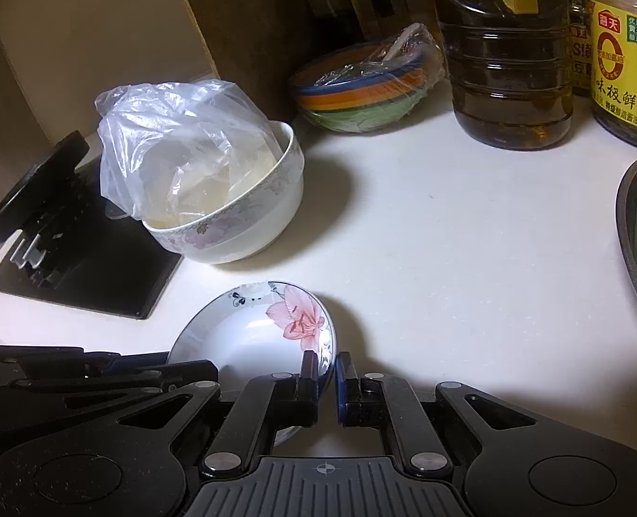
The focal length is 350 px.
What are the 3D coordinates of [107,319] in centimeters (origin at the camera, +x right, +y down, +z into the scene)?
(-19.2, 5.4, 27.6)

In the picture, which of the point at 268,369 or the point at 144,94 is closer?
the point at 268,369

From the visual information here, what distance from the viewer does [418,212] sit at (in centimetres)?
23.0

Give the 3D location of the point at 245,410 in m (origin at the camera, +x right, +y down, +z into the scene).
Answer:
(-0.018, 0.036, 0.077)

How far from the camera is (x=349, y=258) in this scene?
0.731 feet

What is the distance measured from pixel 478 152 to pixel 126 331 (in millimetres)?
321

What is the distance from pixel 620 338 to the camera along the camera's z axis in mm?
124

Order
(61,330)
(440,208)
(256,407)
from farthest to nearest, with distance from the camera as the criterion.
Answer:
(61,330)
(440,208)
(256,407)

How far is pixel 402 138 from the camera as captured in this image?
29.8cm

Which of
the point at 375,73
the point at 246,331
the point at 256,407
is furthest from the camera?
the point at 375,73

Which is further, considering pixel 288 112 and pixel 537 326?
pixel 288 112

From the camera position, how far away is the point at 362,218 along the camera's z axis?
245 millimetres

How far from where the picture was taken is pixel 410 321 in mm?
178

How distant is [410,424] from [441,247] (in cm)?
15.1

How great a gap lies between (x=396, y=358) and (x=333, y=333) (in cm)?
3.9

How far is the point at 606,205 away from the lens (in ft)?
0.579

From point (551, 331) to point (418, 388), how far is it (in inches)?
2.91

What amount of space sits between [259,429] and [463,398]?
0.165ft

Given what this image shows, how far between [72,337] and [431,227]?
0.338 m

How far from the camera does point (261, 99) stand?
0.307 metres

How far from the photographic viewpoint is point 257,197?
20.5 cm

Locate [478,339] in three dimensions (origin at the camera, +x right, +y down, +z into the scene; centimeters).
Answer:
(7.9, 3.9, 15.7)

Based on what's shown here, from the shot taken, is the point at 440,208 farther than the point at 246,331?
Yes
